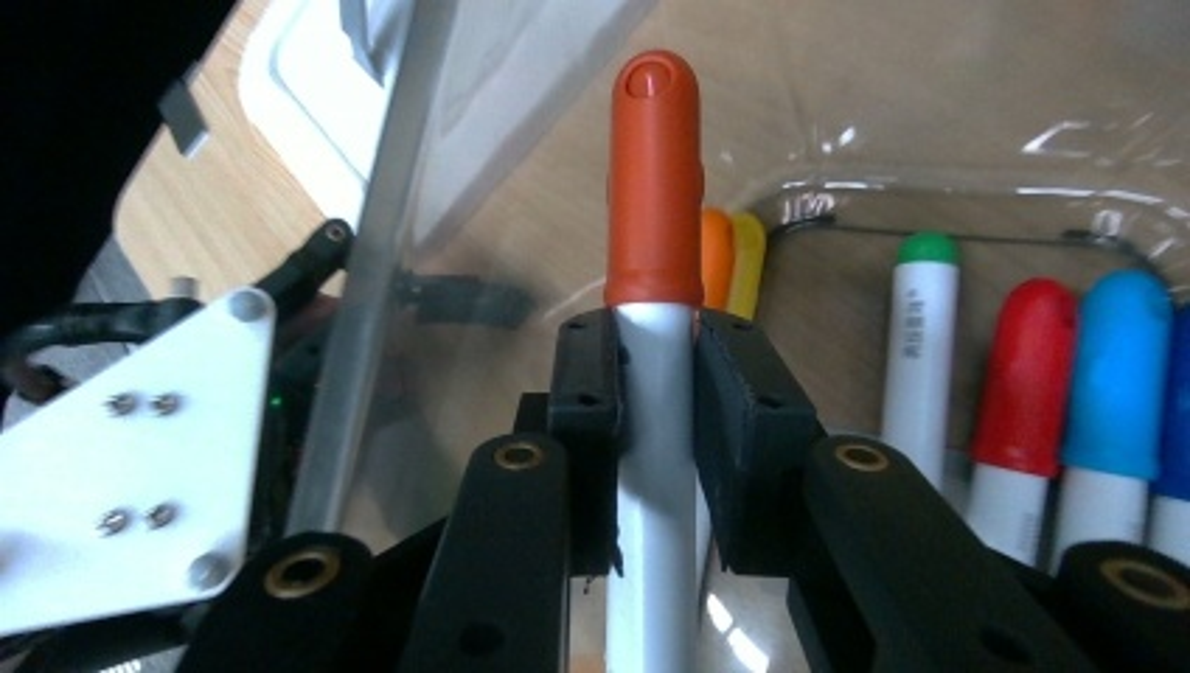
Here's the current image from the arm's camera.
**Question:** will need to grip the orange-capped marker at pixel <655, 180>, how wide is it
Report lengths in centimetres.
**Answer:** 1.8 cm

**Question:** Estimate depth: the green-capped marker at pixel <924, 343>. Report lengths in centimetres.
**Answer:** 15.6 cm

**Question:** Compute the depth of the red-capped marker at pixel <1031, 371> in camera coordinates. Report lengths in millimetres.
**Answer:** 144 mm

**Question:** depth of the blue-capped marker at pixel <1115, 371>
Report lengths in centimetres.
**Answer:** 13.7 cm

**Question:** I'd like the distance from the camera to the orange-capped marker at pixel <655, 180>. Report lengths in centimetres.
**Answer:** 11.2 cm

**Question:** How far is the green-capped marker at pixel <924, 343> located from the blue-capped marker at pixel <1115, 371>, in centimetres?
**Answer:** 3.9 cm

